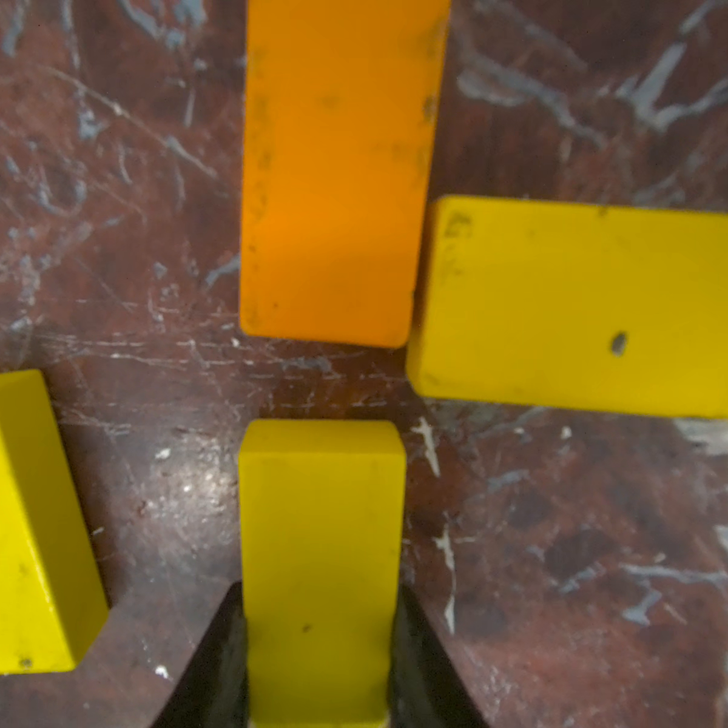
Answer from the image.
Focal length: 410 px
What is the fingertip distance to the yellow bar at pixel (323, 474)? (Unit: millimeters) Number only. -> 39
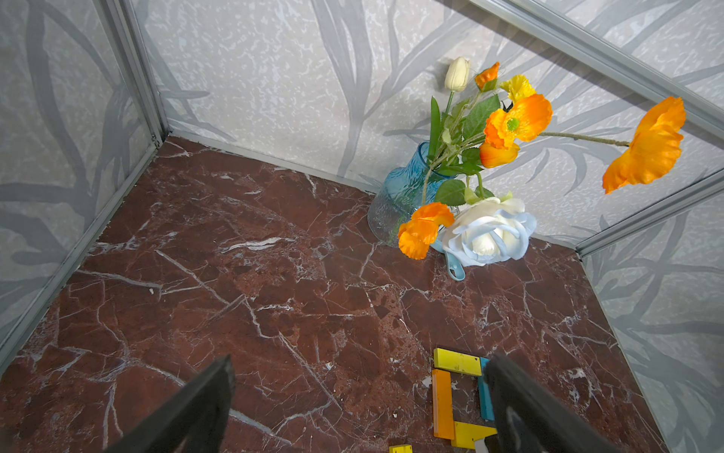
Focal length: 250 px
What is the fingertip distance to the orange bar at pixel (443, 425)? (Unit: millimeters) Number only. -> 404
